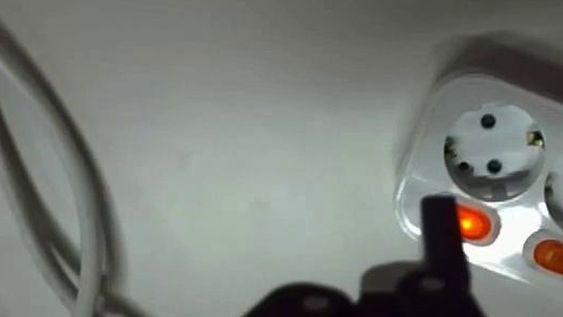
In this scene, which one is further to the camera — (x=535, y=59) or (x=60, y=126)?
(x=60, y=126)

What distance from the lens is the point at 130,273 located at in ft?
1.22

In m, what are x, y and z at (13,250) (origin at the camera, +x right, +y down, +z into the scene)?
(-0.118, 0.041, 0.375)

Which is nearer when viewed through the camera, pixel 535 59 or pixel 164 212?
pixel 535 59

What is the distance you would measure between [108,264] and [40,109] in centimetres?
7.5

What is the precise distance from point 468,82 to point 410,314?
0.20 m

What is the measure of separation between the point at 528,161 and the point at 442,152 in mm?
36

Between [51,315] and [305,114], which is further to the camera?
[51,315]

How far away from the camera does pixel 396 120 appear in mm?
338

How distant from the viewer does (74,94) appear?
1.165 feet

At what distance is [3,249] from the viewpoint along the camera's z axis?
0.38 meters

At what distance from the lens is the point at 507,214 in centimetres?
30.3

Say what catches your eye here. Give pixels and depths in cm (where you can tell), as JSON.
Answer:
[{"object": "lit end switch", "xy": [474, 222]}, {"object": "unlit switch", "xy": [562, 259], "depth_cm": 30.1}]

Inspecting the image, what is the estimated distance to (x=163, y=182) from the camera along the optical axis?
359mm

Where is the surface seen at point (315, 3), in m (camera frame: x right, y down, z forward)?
(0.015, -0.065, 0.332)

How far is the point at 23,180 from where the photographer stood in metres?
0.37

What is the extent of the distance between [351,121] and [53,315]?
0.16 meters

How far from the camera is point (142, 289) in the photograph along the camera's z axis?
1.224ft
